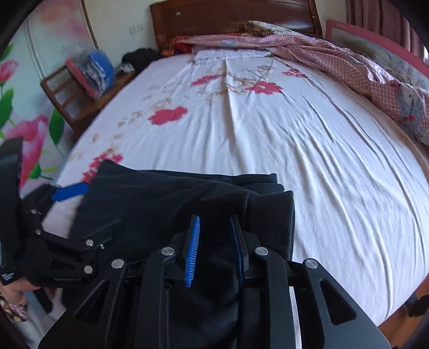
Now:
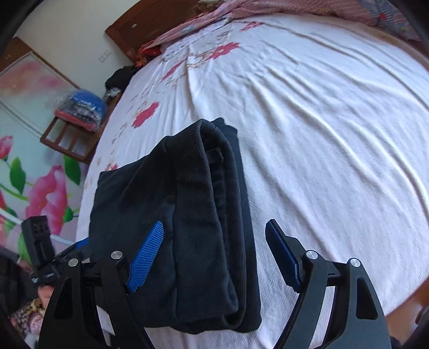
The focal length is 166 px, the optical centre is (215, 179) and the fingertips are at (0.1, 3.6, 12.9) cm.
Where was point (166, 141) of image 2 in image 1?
[251, 196]
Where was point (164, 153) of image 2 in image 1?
[242, 204]
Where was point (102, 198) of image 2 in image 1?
[106, 195]
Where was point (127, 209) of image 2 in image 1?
[147, 227]
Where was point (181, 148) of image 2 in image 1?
[267, 210]
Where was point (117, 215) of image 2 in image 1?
[129, 227]
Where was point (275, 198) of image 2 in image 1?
[299, 256]
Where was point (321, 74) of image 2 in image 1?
[349, 161]
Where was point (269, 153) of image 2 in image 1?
[302, 219]
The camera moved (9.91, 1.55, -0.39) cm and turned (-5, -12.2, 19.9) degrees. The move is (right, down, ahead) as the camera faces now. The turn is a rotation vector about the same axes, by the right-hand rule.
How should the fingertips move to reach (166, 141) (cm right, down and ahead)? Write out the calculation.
Match in image 1: (251, 196)
Lens distortion: small
With the camera's turn undone = (251, 196) rotated by (5, 12.2, -19.9) degrees = (291, 162)
Parallax in x = 291 - 166 = 125 px
Pixels from centre = 291 - 215 = 76 px
Depth = (focal length × move right - pixels from centre × move ahead) / parallax = (166 × 9.91 - 76 × (-0.39)) / 125 = (1645.06 - (-29.64)) / 125 = 1674.7 / 125 = 13.4 cm
Right of the camera ≈ -4.1 cm
Down from the camera ≈ -3.3 cm
Offset = (right, down, depth) - fingertips = (-4.1, -3.3, 13.4) - (0.1, 3.6, 12.9) = (-4.2, -6.9, 0.5) cm
Would the fingertips close on that exact spot? no
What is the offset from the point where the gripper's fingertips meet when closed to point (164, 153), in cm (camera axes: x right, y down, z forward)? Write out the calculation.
Match in image 1: (242, 204)
Lens distortion: small
With the camera's turn undone = (242, 204) rotated by (5, 12.2, -19.9) degrees = (284, 173)
Parallax in x = 284 - 164 = 120 px
Pixels from centre = 284 - 215 = 69 px
Depth = (focal length × move right - pixels from centre × move ahead) / parallax = (166 × 9.91 - 69 × (-0.39)) / 120 = (1645.06 - (-26.91)) / 120 = 1671.97 / 120 = 13.9 cm
Right of the camera ≈ -4.5 cm
Down from the camera ≈ -2.3 cm
Offset = (right, down, depth) - fingertips = (-4.5, -2.3, 13.9) - (0.1, 3.6, 12.9) = (-4.6, -5.9, 1.0) cm
Would the fingertips close on that exact spot? no
